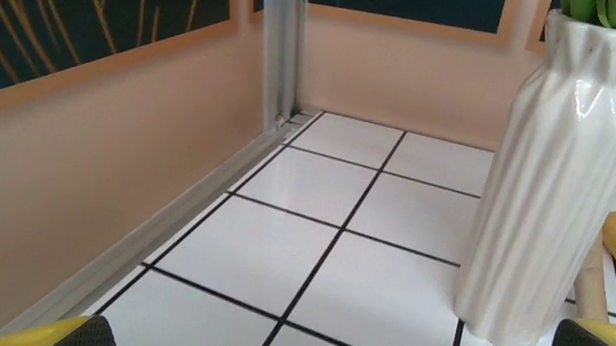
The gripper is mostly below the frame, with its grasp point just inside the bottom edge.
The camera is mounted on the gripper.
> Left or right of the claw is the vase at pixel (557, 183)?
right
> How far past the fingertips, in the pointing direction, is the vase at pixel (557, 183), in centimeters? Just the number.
11.4
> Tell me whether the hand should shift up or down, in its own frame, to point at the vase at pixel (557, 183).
down
